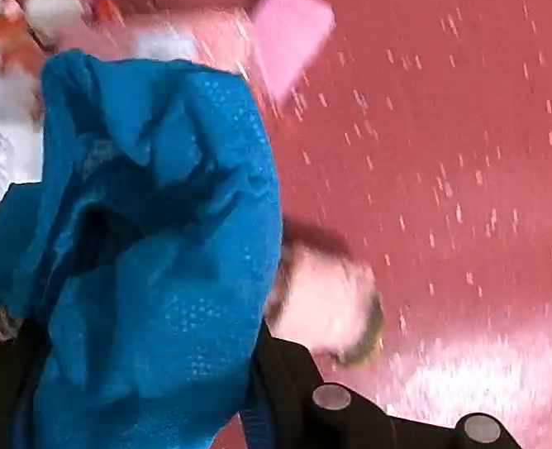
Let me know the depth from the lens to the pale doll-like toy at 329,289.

26.7 cm

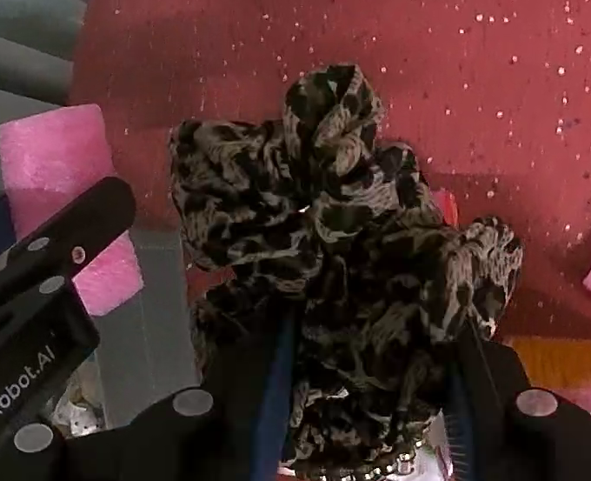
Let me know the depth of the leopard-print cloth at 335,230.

10.6 cm

